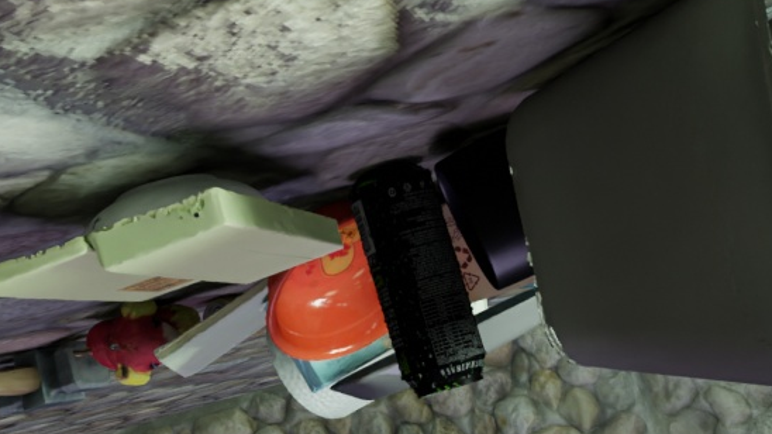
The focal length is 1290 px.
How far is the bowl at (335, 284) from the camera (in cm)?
85.9
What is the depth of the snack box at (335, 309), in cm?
94.0
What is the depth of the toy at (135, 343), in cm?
106.6
